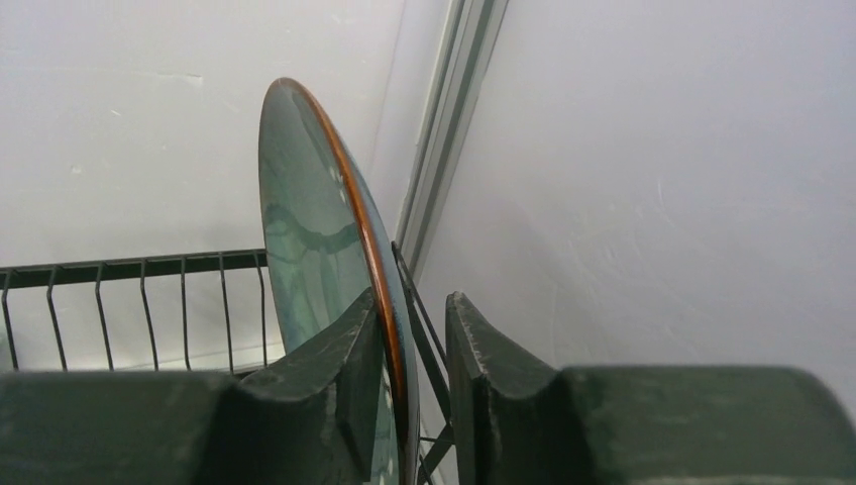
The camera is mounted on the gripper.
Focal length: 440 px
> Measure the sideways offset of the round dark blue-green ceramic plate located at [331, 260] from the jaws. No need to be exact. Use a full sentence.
For the fingers to line up with the round dark blue-green ceramic plate located at [331, 260], the hand should shift 4 cm left.
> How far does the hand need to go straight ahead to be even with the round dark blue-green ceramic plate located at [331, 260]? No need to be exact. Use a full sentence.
The approach depth from the fingertips to the round dark blue-green ceramic plate located at [331, 260] is about 5 cm.
